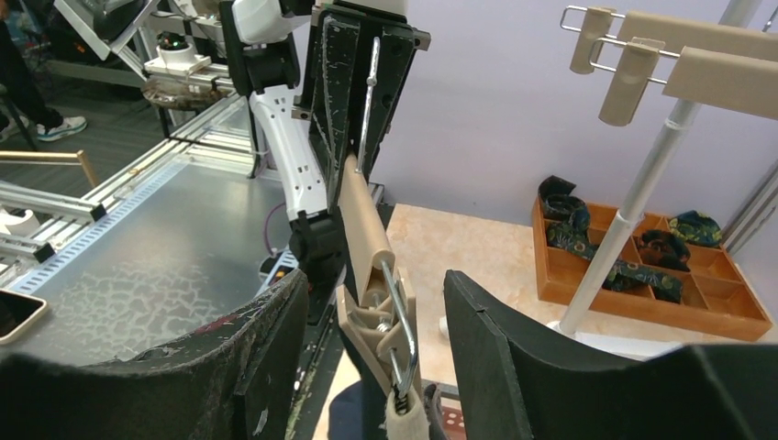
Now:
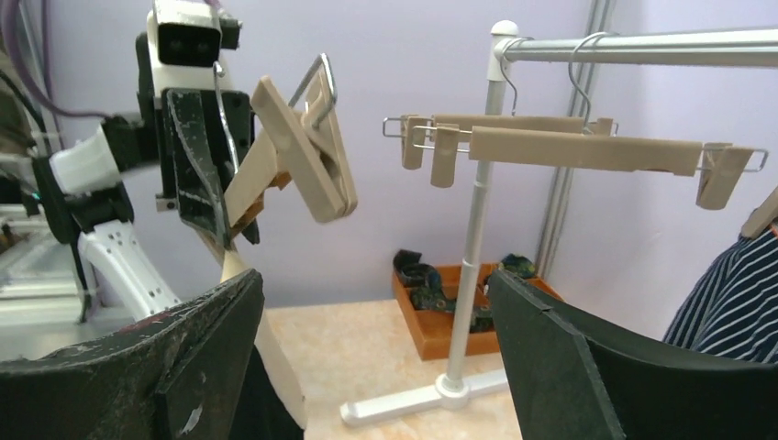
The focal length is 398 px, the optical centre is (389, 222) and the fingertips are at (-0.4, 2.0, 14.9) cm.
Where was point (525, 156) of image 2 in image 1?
[755, 102]
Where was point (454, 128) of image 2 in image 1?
[653, 47]
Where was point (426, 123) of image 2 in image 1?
[612, 21]
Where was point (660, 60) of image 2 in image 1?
out of view
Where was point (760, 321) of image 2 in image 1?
out of view
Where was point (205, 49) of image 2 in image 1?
out of view
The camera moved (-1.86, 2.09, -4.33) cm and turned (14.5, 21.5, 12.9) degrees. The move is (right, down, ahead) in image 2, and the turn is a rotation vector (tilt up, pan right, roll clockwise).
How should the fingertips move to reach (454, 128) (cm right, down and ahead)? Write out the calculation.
Match in image 1: (653, 47)
Lens distortion: small, but the shift is too small to rely on once the turn is undone
Depth: about 34.3 cm
Right of the camera = (x - centre x) * depth / focal length = (454 - 389) * 34.3 / 398 = 5.6 cm
Down from the camera = (y - centre y) * depth / focal length = (128 - 222) * 34.3 / 398 = -8.1 cm
Offset = (right, down, depth) - fingertips = (5.6, -8.1, 34.3) - (-0.4, 2.0, 14.9) = (6.0, -10.1, 19.4) cm
Between the fingers? no
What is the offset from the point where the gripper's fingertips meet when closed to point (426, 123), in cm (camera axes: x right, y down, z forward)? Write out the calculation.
Match in image 1: (612, 21)
Lens distortion: too large to triangulate
Depth: about 35.0 cm
Right of the camera = (x - centre x) * depth / focal length = (426 - 389) * 35.0 / 398 = 3.3 cm
Down from the camera = (y - centre y) * depth / focal length = (123 - 222) * 35.0 / 398 = -8.7 cm
Offset = (right, down, depth) - fingertips = (3.3, -8.7, 35.0) - (-0.4, 2.0, 14.9) = (3.7, -10.7, 20.1) cm
Between the fingers? no
